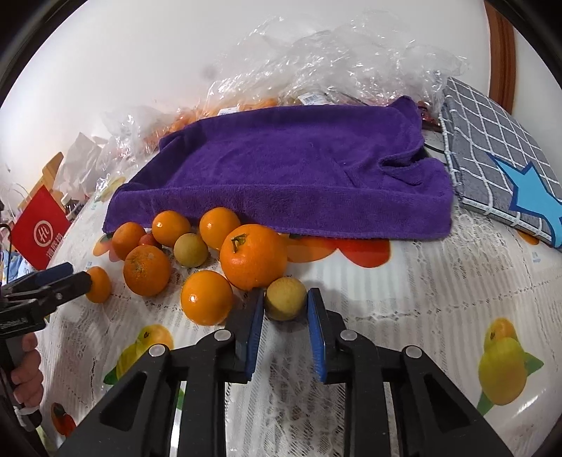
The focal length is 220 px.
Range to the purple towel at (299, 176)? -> 8.1 inches
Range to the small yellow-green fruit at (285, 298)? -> 4.5 inches
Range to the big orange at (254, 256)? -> 4.7 inches
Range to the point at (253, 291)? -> 4.6 inches
